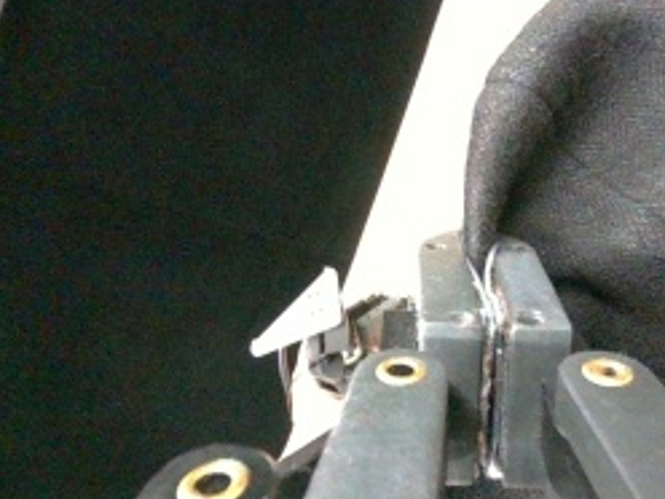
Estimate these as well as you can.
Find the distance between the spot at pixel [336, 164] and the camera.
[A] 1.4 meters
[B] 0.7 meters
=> [A]
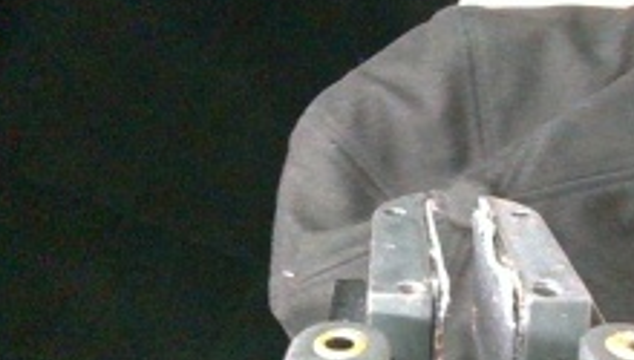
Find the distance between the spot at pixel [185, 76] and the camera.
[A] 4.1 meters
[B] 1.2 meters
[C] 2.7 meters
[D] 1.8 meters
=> [B]
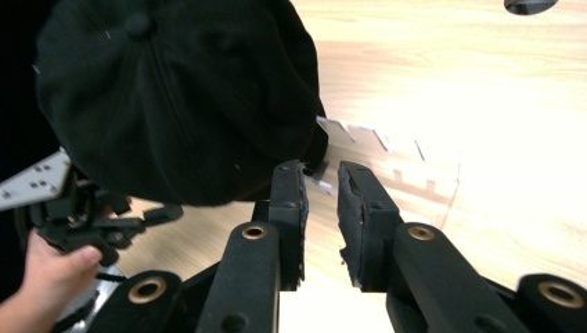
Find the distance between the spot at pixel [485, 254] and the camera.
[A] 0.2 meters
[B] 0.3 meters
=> [B]
